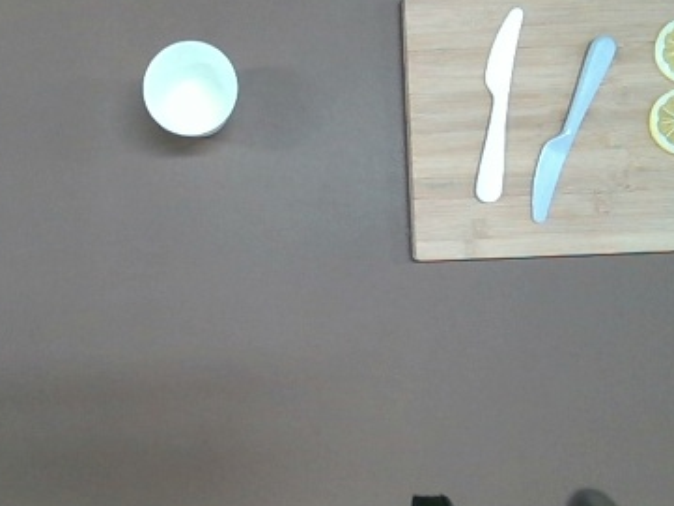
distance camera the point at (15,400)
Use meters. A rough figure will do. Somewhere near 0.64 m.
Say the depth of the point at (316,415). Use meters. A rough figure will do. I'd say 0.66 m.
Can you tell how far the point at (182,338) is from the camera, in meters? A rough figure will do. 0.65 m, roughly.
